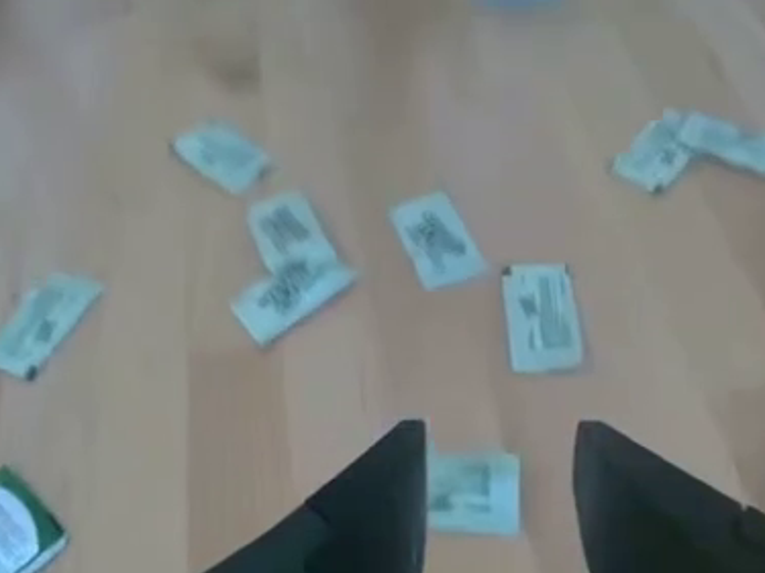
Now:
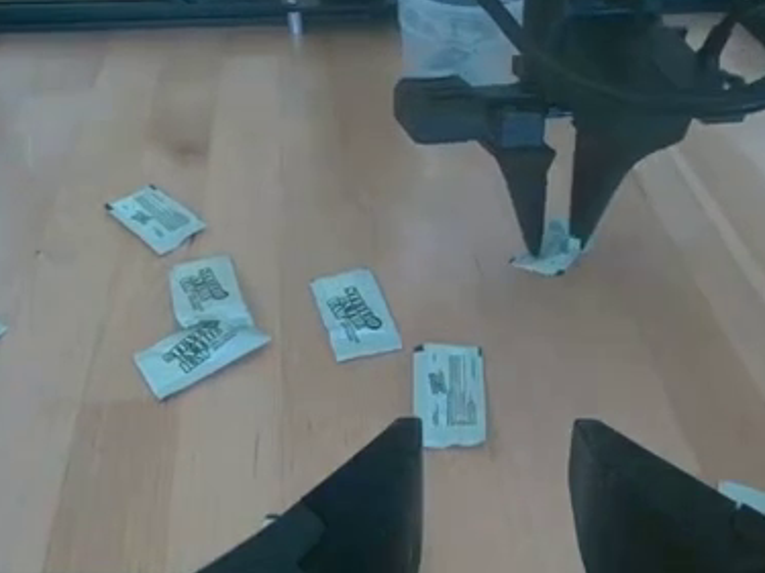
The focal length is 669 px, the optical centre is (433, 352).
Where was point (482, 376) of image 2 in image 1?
[572, 295]
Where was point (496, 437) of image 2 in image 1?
[591, 356]
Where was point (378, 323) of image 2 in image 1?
[461, 248]
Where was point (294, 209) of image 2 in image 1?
[359, 131]
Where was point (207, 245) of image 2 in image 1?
[278, 182]
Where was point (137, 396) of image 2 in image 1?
[240, 344]
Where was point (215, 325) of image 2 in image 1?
[301, 266]
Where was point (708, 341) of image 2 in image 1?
out of view
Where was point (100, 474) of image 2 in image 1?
[221, 423]
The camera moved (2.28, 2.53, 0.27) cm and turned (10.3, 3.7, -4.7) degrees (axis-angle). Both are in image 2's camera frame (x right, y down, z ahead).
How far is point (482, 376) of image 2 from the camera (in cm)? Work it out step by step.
Match in image 1: (572, 295)
Lens distortion: small
With the camera's turn undone = (572, 295) rotated by (-10.3, -3.7, 4.7) degrees = (527, 425)
Shift in y = 425 - 376 = 49 px
Pixels from centre = 425 - 352 = 73 px
Depth = (focal length * move down - pixels from centre * move ahead) / shift = (669 * 2.53 - 73 * 0.27) / 49 = (1692.57 - 19.71) / 49 = 1672.86 / 49 = 34.1 cm
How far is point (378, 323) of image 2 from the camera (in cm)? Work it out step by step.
Match in image 1: (461, 248)
Lens distortion: small
With the camera's turn undone = (461, 248) rotated by (-10.3, -3.7, 4.7) degrees = (421, 370)
Shift in y = 370 - 323 = 47 px
Pixels from centre = 370 - 352 = 18 px
Depth = (focal length * move down - pixels from centre * move ahead) / shift = (669 * 2.53 - 18 * 0.27) / 47 = (1692.57 - 4.86) / 47 = 1687.71 / 47 = 35.9 cm
